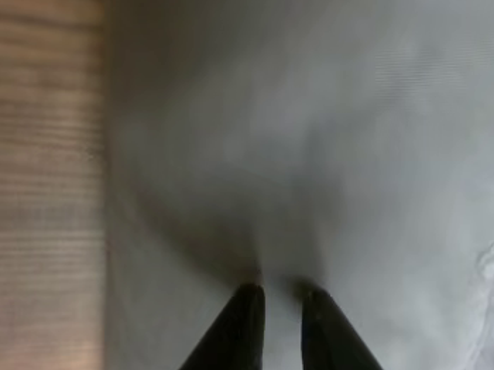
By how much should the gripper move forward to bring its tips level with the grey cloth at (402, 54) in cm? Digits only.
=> 7.8
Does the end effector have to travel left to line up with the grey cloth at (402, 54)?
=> No.
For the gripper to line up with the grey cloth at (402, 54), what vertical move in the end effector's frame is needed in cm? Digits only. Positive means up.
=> 3.3
